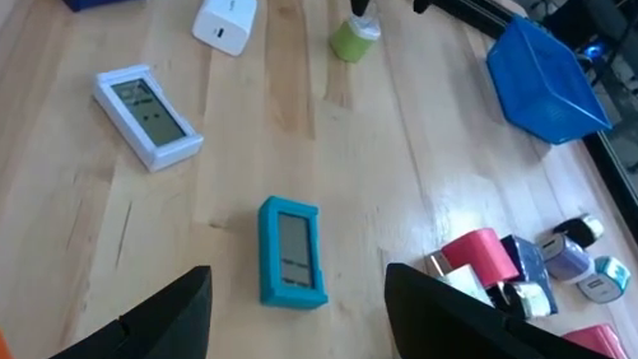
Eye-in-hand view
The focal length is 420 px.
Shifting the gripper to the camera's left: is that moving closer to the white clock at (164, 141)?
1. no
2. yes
2
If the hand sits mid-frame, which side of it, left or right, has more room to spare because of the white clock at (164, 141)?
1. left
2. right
2
